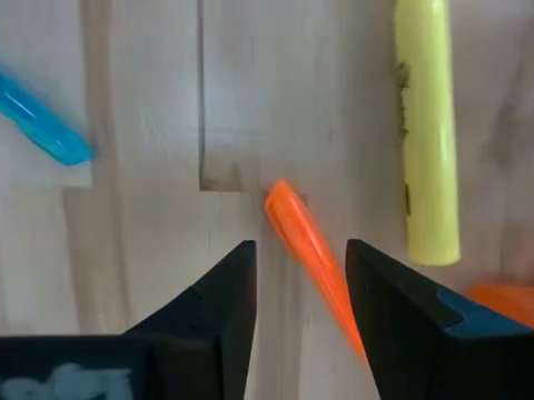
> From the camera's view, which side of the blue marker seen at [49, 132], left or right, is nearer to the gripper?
Right
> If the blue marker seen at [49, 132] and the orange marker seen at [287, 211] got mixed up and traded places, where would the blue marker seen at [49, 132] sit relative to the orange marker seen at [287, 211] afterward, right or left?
Right
